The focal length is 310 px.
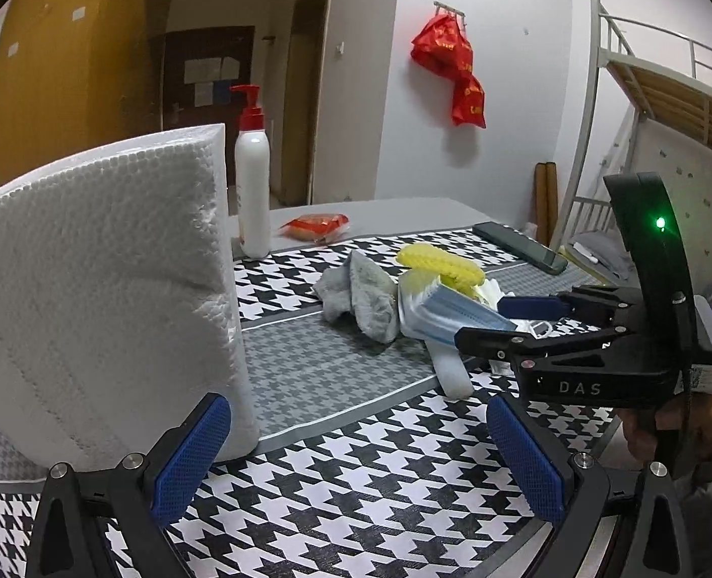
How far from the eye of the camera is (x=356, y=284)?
25.9 cm

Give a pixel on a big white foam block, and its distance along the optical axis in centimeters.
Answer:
(92, 295), 7.3 centimeters

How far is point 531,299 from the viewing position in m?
0.211

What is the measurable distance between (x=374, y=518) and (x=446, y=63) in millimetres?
1557

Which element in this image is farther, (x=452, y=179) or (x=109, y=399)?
(x=452, y=179)

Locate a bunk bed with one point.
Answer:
(657, 104)

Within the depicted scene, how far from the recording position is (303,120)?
2.432m

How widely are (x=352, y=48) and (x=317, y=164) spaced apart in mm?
860

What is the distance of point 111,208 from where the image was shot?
0.212 ft

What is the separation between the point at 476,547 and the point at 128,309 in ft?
0.625

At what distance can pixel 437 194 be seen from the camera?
160.3 centimetres

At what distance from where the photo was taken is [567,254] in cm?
125.2

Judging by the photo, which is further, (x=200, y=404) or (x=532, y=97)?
(x=532, y=97)

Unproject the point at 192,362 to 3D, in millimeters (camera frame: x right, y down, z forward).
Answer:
(-61, 27, 103)

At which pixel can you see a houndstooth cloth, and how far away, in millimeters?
(355,507), 133 millimeters

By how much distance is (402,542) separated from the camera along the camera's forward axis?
11.6 cm

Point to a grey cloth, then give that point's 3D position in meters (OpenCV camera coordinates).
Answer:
(360, 295), at (0.003, 0.006, 0.253)

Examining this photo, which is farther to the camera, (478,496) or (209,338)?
(478,496)

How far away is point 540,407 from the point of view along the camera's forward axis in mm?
193

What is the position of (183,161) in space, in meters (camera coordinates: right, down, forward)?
(-0.046, -0.034, 0.069)

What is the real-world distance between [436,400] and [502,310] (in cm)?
9.1
